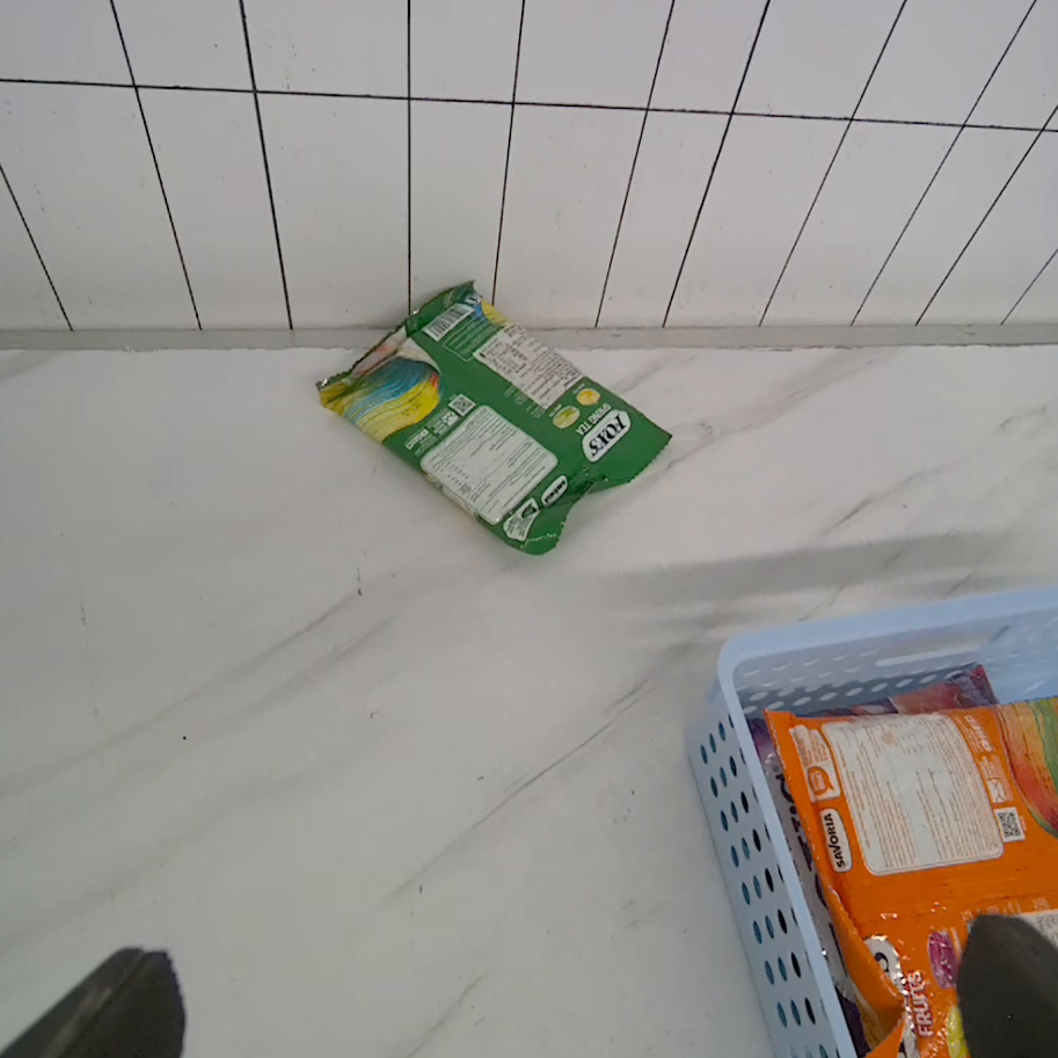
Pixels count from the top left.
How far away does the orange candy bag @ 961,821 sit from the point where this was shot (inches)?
Its depth is about 12.6 inches.
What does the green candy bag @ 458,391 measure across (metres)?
Close to 0.157 metres.
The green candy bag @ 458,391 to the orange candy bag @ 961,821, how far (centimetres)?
roughly 32.4 centimetres
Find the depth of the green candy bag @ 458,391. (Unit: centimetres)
That's 46.7 centimetres.
